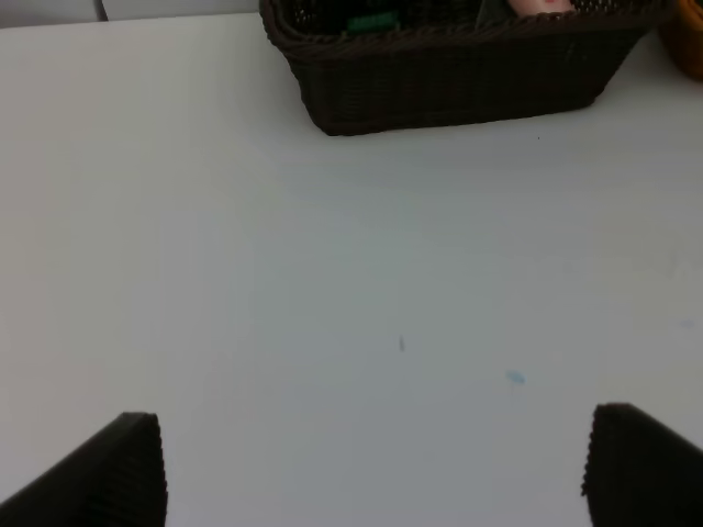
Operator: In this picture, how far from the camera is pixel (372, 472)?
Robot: 14.6 in
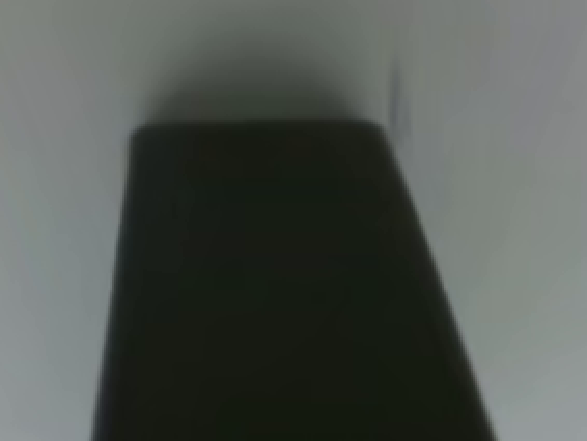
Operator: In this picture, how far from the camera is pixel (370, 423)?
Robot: 4.0 in
